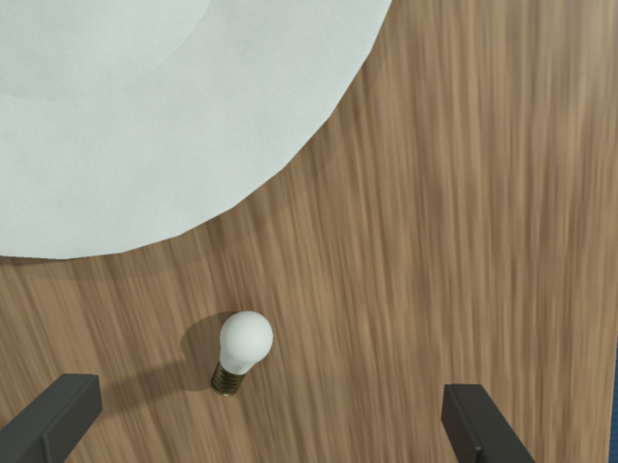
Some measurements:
How far is the bulb at column 240, row 350 in front of your fingers, counting only the direction they point?
[A] 2.0 centimetres [B] 3.2 centimetres [C] 1.3 centimetres [D] 5.0 centimetres
[D] 5.0 centimetres
Which way and how far, horizontally and vertically, to line the fingers up with point column 518, row 0?
[A] 7.3 centimetres right, 9.9 centimetres down [B] 7.3 centimetres left, 9.9 centimetres down [C] 7.3 centimetres left, 9.9 centimetres up [D] 7.3 centimetres right, 9.9 centimetres up
[D] 7.3 centimetres right, 9.9 centimetres up
how much distance between gripper fingers and point column 277, row 122
[A] 4.6 centimetres [B] 2.8 centimetres [C] 7.7 centimetres
[C] 7.7 centimetres
Would the gripper have to move left or right to meet the bulb at column 240, row 350?
[A] left [B] right
[A] left
As seen by the hand camera, should the hand move up or down to line up on point column 324, row 419?
[A] down [B] up
[A] down
Side of point column 324, row 419 with respect to the end effector: left or right?
[A] left [B] right
[B] right
distance from camera to point column 518, row 0?
[A] 25.7 centimetres [B] 13.2 centimetres
[B] 13.2 centimetres
